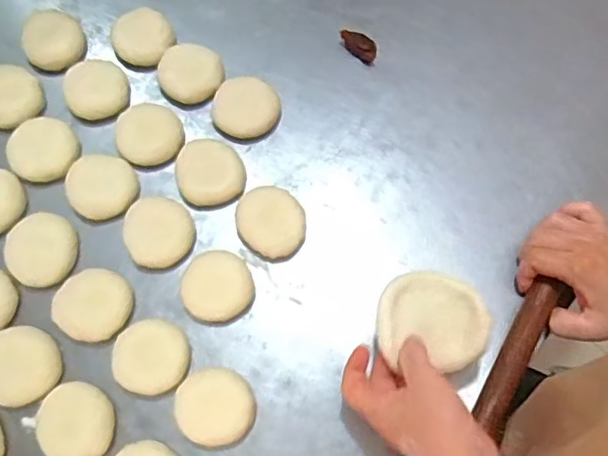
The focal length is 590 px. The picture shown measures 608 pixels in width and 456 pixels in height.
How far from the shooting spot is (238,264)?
0.563 meters

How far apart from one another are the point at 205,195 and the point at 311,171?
0.111m

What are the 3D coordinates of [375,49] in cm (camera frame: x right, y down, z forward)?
(7.8, -19.5, 64.1)

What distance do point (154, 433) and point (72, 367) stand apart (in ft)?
0.323

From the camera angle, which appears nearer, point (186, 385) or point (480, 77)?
point (186, 385)

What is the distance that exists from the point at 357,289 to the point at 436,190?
130mm

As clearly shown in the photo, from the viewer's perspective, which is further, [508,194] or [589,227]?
[508,194]

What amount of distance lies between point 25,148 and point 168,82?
0.160 meters

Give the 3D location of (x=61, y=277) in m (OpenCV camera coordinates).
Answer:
(-0.234, 0.048, 0.567)

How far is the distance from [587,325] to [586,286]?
0.035m

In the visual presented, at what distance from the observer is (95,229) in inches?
23.00

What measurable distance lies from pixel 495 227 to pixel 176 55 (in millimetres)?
375

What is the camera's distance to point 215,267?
0.556m

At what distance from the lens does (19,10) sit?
0.692 metres

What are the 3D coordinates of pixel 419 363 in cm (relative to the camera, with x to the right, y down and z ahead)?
(8.7, 10.2, 44.3)

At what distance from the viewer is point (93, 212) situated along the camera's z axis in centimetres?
58.6

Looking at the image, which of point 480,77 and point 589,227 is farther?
point 480,77

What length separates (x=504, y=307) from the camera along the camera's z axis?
1.841ft

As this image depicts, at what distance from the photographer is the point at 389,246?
0.579 m

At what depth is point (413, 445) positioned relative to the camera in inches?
16.17

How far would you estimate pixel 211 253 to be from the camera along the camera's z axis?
1.840ft
